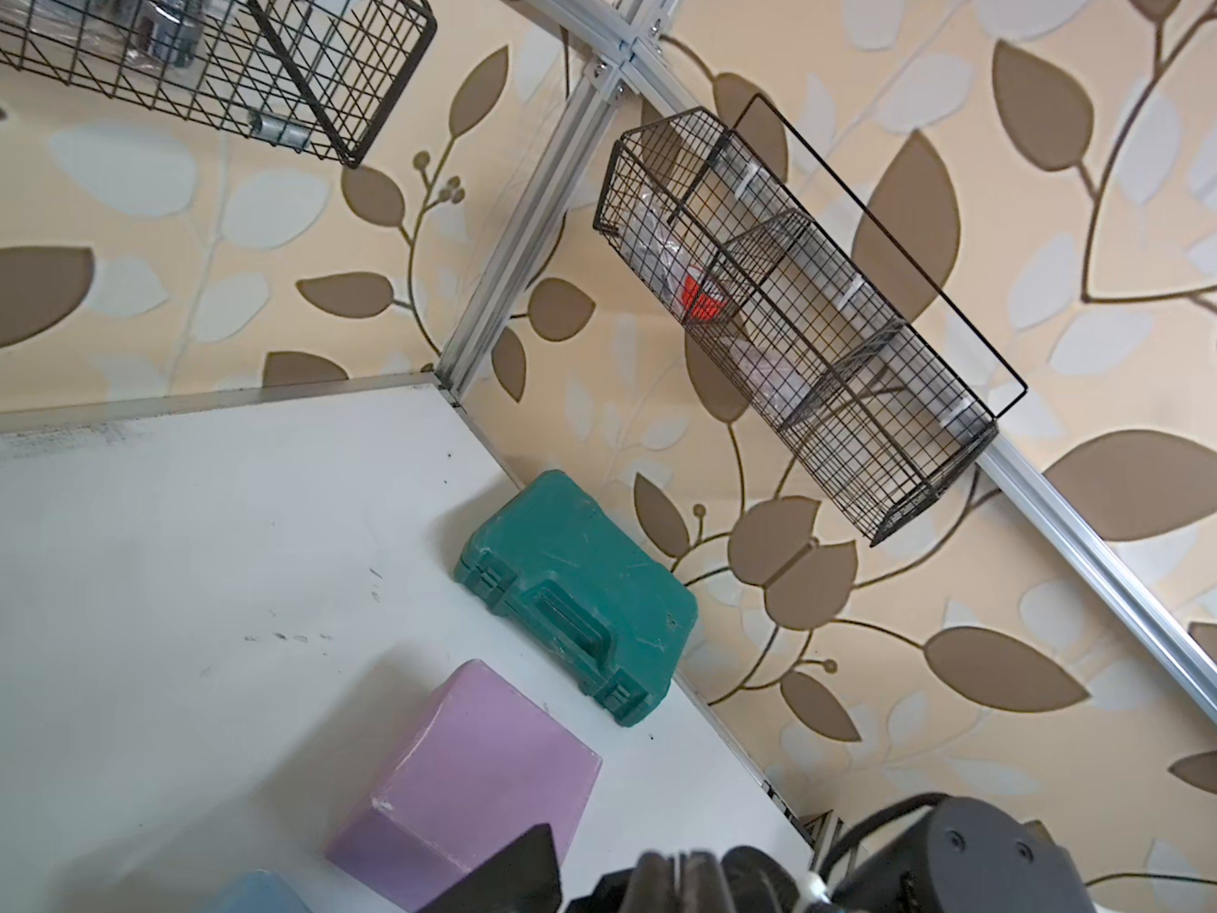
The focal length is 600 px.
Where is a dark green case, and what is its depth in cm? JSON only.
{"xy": [557, 570], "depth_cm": 61.7}
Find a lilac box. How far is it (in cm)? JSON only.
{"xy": [491, 769], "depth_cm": 42.4}
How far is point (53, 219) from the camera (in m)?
0.39
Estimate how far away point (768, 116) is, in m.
0.57
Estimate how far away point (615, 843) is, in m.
0.54
